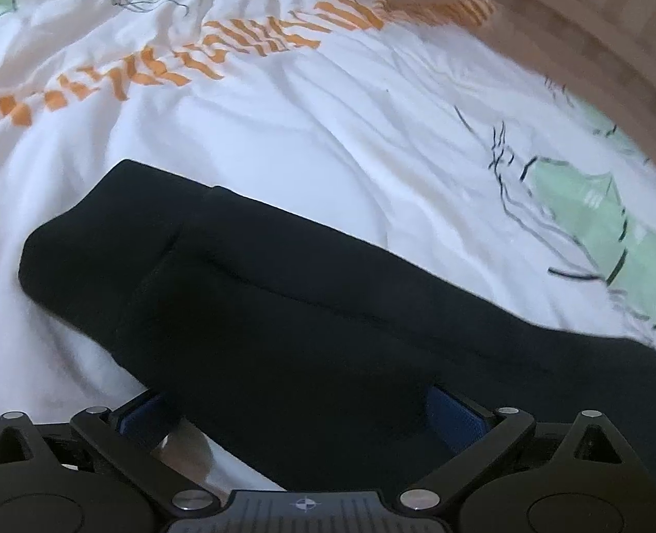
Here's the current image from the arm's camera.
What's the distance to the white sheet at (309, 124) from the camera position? 10.8 inches.
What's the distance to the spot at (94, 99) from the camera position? 9.1 inches.
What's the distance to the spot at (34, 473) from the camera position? 2.1 inches.
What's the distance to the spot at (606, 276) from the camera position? 11.0 inches.
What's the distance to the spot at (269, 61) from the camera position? 13.3 inches.
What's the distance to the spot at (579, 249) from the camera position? 11.3 inches.
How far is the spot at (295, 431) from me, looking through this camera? 5.1 inches.
